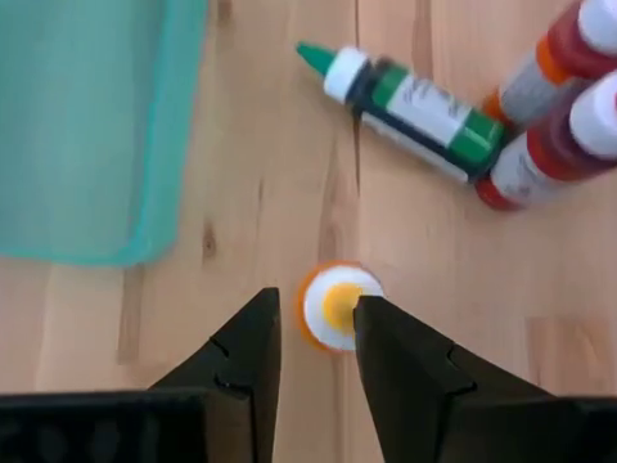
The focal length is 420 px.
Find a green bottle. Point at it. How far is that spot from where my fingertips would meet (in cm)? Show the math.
Where the fingertips would meet: pixel (322, 308), depth: about 11.0 cm
Green bottle: pixel (410, 109), depth: about 20.7 cm
Ahead = object depth - fingertip depth = 20.7 - 11.0 = 9.7 cm
Right of the fingertips: about 5.3 cm
Down from the fingertips: about -8.2 cm
Total distance = sqrt(ahead^2 + right^2 + down^2) = sqrt(9.7^2 + 5.3^2 + (-8.2)^2) = 13.8 cm
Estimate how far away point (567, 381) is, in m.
0.212
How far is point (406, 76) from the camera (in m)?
0.210
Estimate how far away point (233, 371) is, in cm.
6.5
